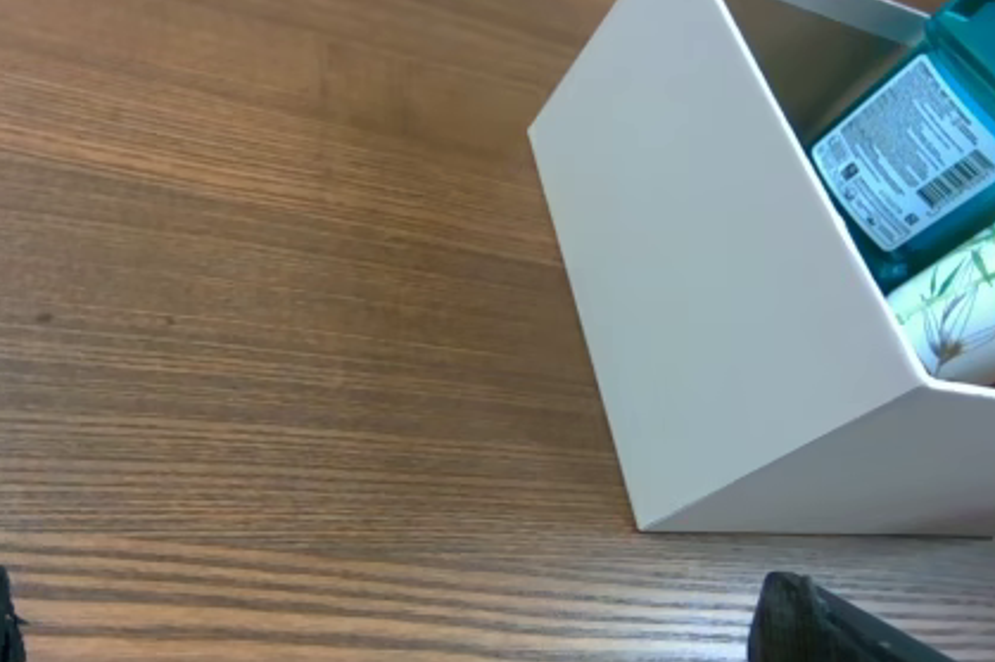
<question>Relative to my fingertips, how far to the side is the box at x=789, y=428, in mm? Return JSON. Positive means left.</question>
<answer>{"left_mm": -103}</answer>
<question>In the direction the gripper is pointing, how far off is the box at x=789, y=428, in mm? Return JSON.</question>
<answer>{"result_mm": 95}</answer>
